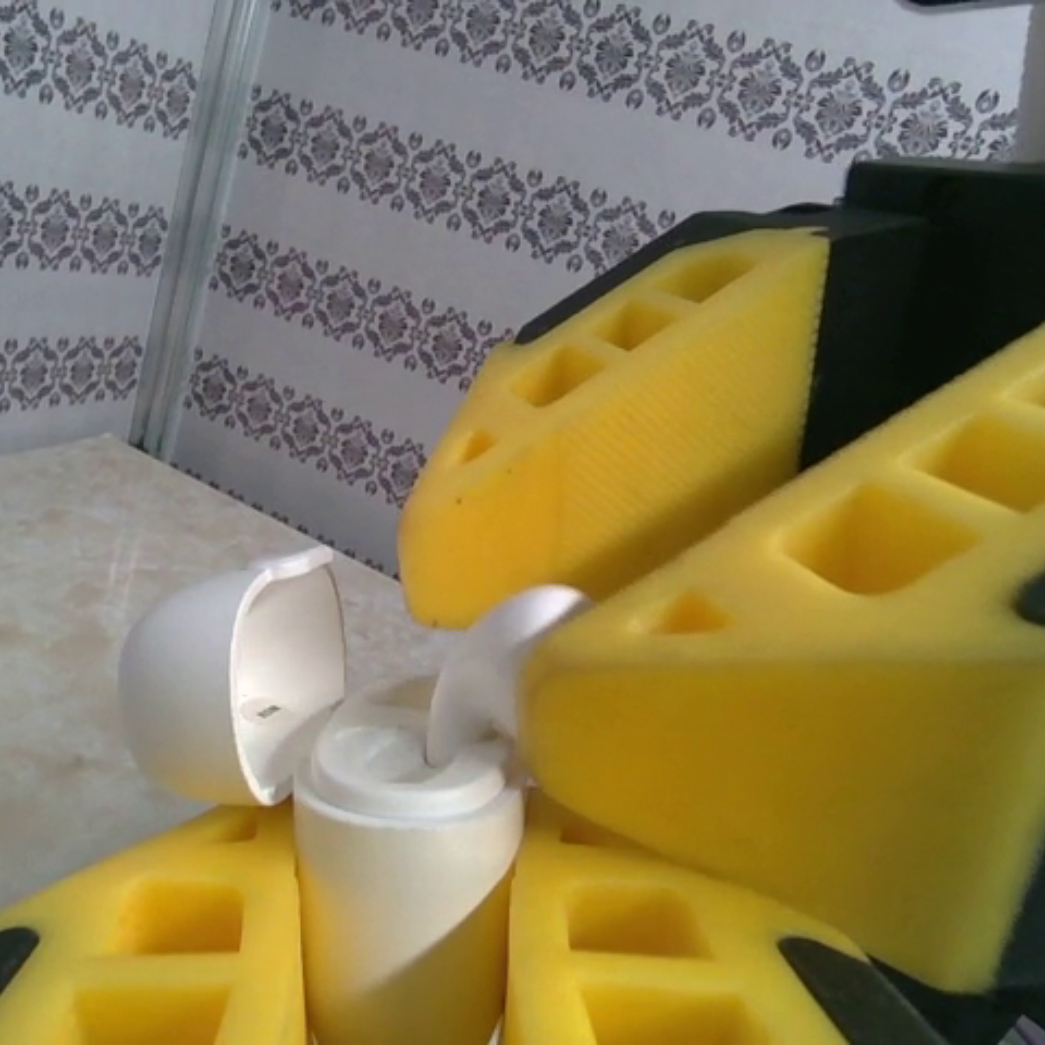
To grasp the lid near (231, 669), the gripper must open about 20 millimeters.
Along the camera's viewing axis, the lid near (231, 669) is 71 millimeters out.
